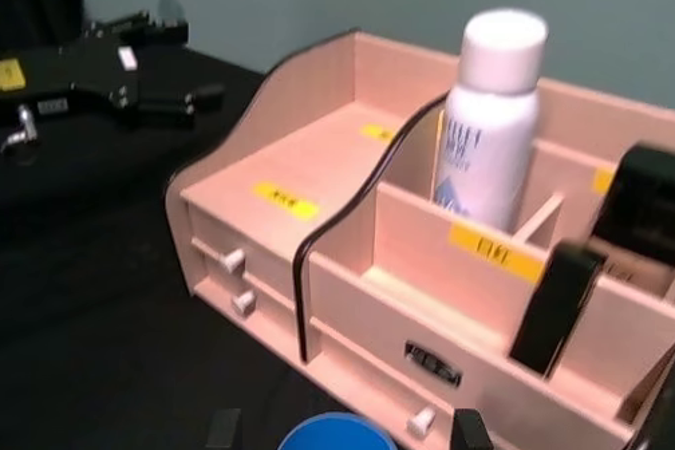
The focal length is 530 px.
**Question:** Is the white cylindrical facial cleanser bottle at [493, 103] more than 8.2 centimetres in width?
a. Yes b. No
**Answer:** b. No

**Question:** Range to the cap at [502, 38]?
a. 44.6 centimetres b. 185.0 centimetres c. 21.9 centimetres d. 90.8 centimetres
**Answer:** c. 21.9 centimetres

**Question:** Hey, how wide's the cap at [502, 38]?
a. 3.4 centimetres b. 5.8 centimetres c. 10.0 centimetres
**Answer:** a. 3.4 centimetres

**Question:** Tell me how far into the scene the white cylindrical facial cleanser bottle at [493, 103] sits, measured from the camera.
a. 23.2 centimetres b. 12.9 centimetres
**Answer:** a. 23.2 centimetres

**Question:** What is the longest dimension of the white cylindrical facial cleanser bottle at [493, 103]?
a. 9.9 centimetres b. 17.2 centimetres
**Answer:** a. 9.9 centimetres

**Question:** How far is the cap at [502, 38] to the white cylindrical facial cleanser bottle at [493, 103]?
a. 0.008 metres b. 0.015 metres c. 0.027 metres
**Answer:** c. 0.027 metres

